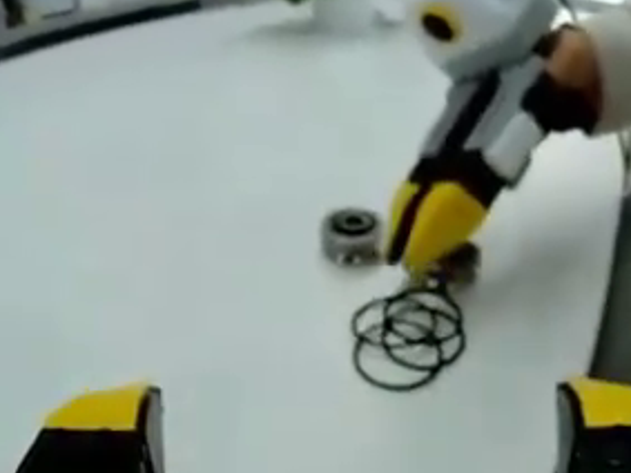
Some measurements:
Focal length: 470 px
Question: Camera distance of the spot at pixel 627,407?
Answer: 8.5 cm

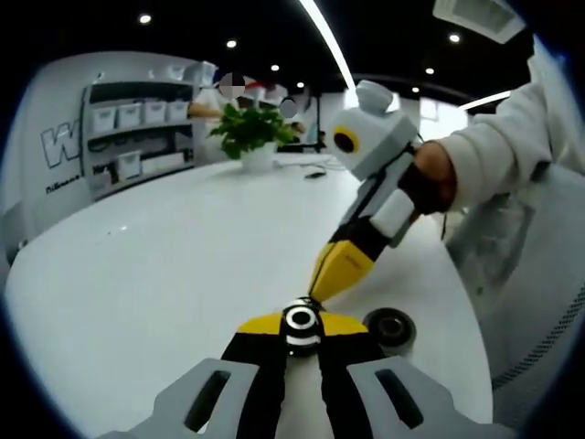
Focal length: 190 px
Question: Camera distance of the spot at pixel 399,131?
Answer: 13.2 cm

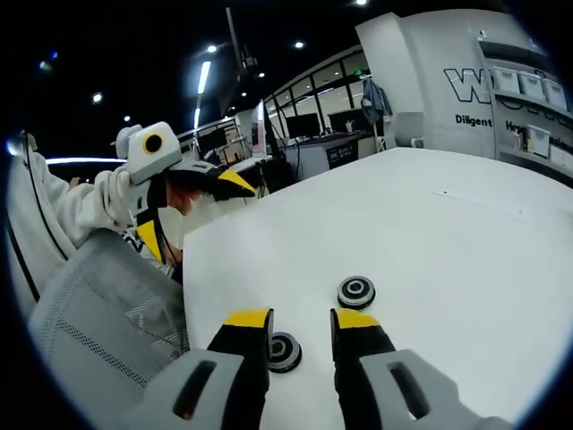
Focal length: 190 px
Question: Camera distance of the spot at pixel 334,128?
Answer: 302.4 cm

